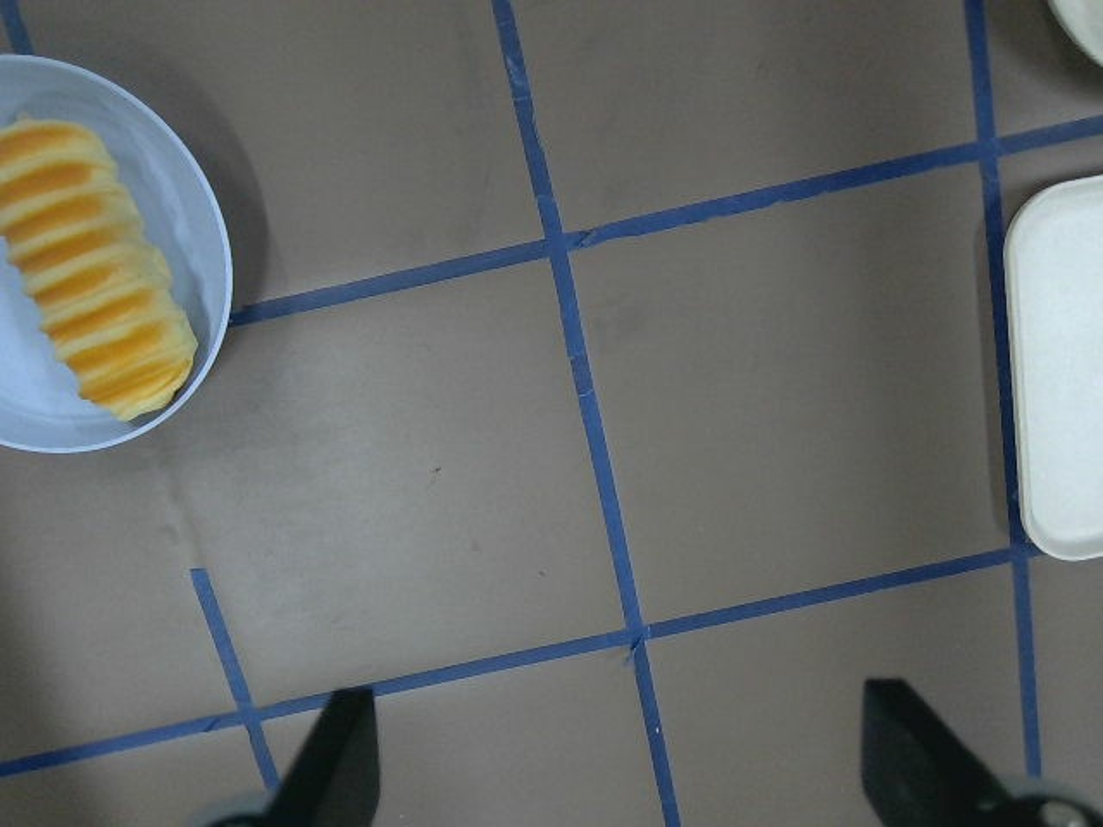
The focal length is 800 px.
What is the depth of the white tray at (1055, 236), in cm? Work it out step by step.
Real span ≈ 21.8 cm
Opposite edges: (1053, 186), (1053, 555)
Apparent span = 555 - 186 = 369 px
Distance from the camera = focal length * real span / apparent span = 800 * 21.8 / 369 = 47.3 cm
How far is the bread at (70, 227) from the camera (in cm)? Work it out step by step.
Real span ≈ 14.9 cm
Opposite edges: (17, 122), (160, 407)
Apparent span = sqrt((160 - 17)^2 + (407 - 122)^2) = 319 px
Distance from the camera = focal length * real span / apparent span = 800 * 14.9 / 319 = 37.4 cm
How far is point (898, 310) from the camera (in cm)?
44.9
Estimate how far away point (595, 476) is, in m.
0.467
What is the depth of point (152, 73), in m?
0.409
